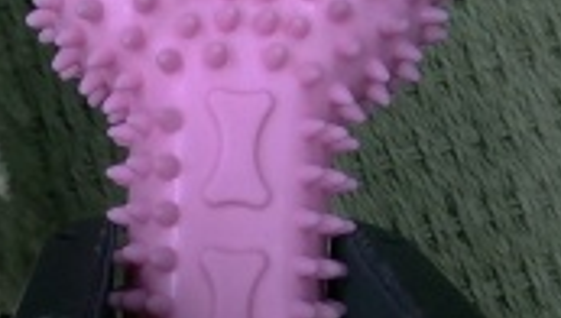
does the surface at 209,173 sit further than 1 inch away from the lens
(Y/N) Y
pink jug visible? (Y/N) N
Tell me which of the surface at 371,131 and the surface at 160,66 sits nearer to the lens. Use a full sentence. Looking at the surface at 371,131 and the surface at 160,66, what sits nearer the lens is the surface at 160,66.
